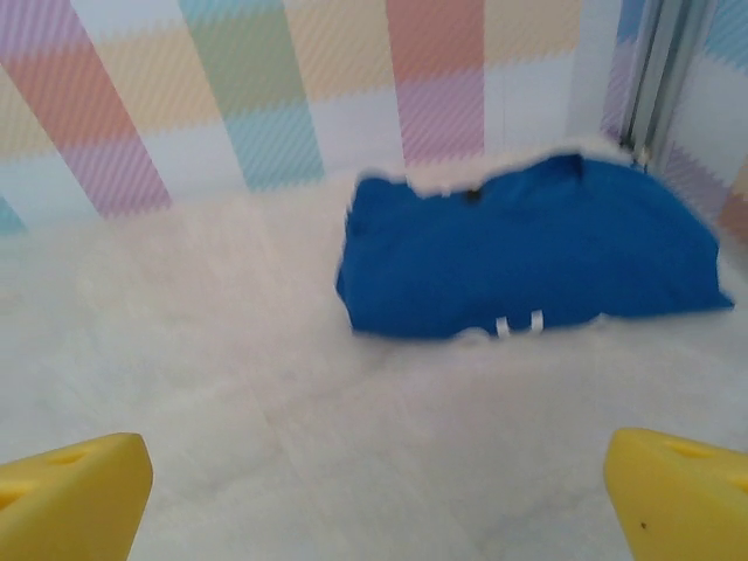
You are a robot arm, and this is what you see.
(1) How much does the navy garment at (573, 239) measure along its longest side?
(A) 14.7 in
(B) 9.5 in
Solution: B
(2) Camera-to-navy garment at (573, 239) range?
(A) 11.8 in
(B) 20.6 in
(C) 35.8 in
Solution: A
